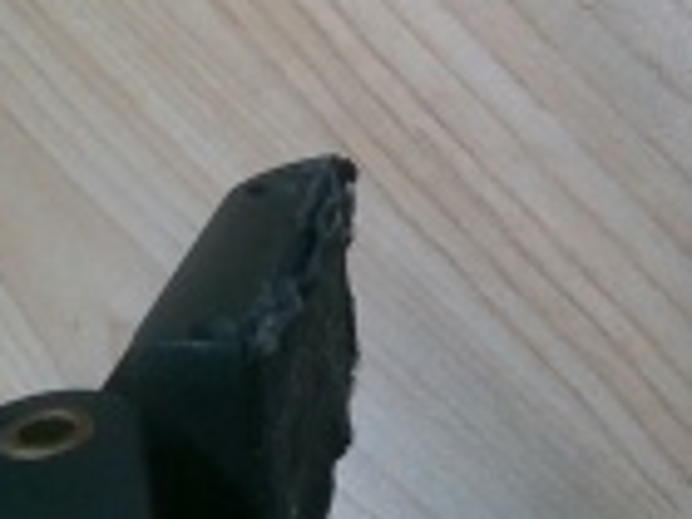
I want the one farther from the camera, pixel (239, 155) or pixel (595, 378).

pixel (239, 155)

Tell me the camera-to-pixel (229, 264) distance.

0.083 meters

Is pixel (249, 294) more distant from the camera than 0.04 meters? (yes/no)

yes

